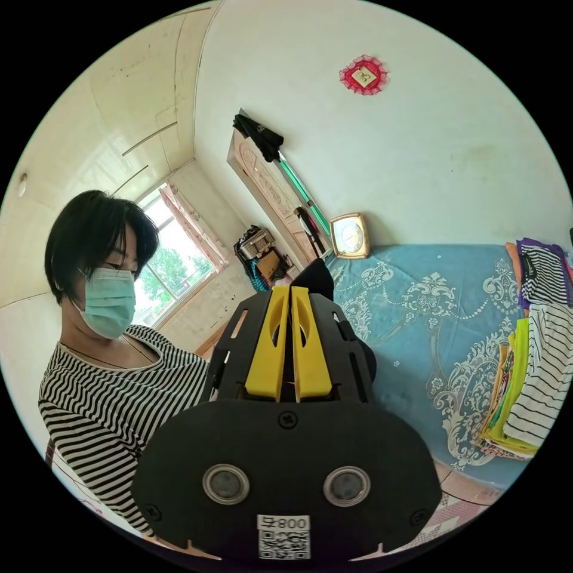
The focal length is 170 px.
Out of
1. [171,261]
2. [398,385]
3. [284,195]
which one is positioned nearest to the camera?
[398,385]

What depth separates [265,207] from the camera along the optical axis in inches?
93.18

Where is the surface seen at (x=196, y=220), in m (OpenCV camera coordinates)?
(-1.872, -1.404, 2.902)

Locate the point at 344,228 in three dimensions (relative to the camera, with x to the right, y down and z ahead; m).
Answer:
(0.495, -0.545, 1.382)

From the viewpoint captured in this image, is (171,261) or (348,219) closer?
(348,219)

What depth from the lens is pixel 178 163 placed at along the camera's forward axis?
2.438m

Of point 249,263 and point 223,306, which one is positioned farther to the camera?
point 223,306

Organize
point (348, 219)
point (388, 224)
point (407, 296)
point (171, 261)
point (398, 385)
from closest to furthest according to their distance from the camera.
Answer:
1. point (398, 385)
2. point (407, 296)
3. point (388, 224)
4. point (348, 219)
5. point (171, 261)

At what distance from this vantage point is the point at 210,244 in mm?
3089

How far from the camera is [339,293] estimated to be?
116.9 centimetres

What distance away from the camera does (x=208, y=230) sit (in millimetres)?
3049

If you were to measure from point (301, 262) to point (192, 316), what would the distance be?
2603mm

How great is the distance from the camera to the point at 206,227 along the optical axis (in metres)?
3.027

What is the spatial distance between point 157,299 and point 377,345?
13.495ft

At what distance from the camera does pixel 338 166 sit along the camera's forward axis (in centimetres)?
103.3

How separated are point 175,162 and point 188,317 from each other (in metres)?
3.334

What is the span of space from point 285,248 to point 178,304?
261.4 cm

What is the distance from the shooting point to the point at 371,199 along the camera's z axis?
1040mm

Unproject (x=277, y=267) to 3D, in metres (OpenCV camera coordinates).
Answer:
(-0.205, -0.428, 3.048)

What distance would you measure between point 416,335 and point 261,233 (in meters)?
2.609

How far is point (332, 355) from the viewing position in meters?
0.069

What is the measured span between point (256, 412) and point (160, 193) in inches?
160.31

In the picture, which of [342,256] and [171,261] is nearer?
[342,256]
